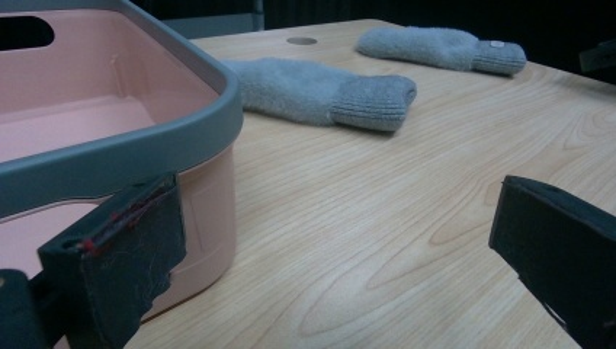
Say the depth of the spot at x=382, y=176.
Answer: 22.7 cm
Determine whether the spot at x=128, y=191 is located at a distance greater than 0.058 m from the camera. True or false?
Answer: true
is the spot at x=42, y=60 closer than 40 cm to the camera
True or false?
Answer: true
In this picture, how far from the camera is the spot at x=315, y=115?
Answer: 28.0 cm
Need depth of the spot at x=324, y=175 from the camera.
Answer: 22.5 cm
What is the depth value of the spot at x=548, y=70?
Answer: 44.8 cm
